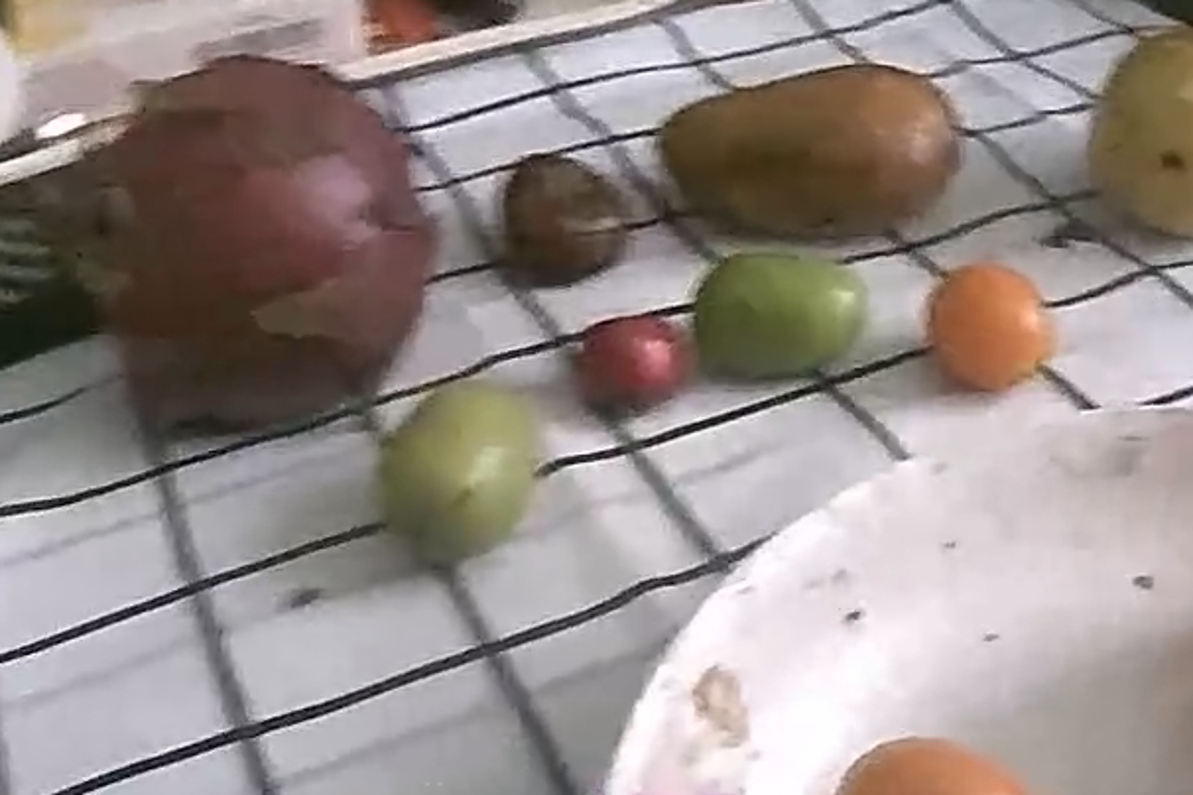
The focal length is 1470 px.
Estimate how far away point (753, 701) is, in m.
0.221
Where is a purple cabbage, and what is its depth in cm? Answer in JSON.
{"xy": [264, 235], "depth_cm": 26.4}
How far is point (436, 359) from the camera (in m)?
0.323
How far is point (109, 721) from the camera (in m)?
0.243
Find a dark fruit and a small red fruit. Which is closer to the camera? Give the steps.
Dark fruit: pixel (560, 215), depth ~ 33.8 cm
Small red fruit: pixel (634, 363), depth ~ 30.1 cm
Compare the depths: 30.1 < 33.8
Closer to the camera: small red fruit
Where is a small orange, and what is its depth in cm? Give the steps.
Position in the image: (989, 327)
Edges: (989, 262), (989, 396)
Size in the image = 396 - 262 = 134 px
Physical size ~ 2.9 cm
Depth = focal length * physical size / size in the image = 1470 * 2.9 / 134 = 31.8 cm
